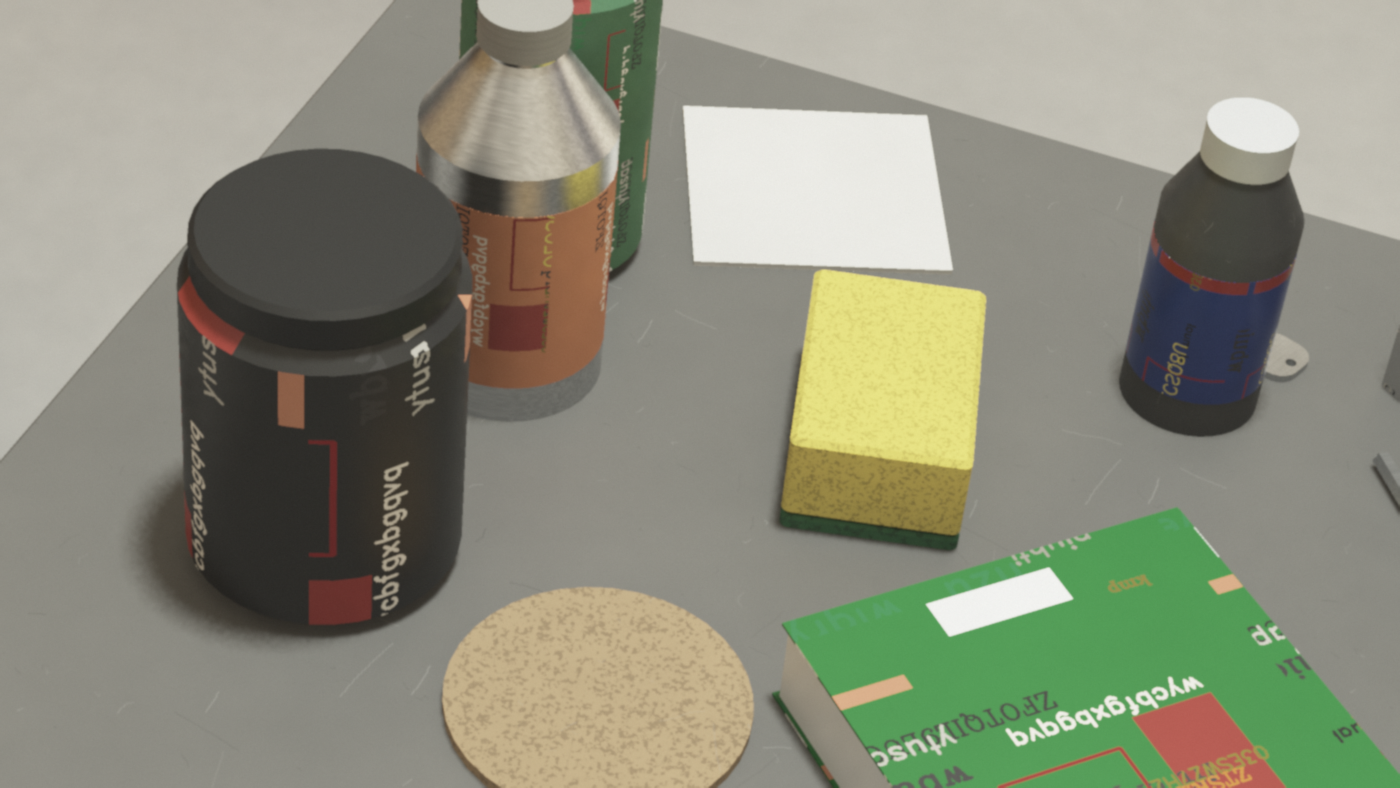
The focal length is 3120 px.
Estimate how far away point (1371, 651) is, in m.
1.006
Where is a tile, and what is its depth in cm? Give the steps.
Location: (814, 191)
Edges: (688, 185), (939, 194)
Size in the image = √((939 − 688)² + (194 − 185)²) = 251 px
True size ≈ 9.4 cm
Distance = focal length × true size / size in the image = 3120 × 9.4 / 251 = 116.8 cm
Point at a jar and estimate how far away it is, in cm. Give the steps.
Location: (324, 385)
Edges: (325, 149), (325, 623)
Size in the image = 623 − 149 = 474 px
True size ≈ 14.6 cm
Distance = focal length × true size / size in the image = 3120 × 14.6 / 474 = 96.1 cm
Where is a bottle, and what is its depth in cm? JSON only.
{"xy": [527, 205], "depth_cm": 99.5}
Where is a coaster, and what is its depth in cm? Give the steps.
Location: (597, 695)
Edges: (443, 687), (750, 687)
Size in the image = 750 − 443 = 307 px
True size ≈ 9.5 cm
Distance = focal length × true size / size in the image = 3120 × 9.5 / 307 = 96.5 cm
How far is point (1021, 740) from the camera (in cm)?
92.1
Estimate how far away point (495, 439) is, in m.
1.048
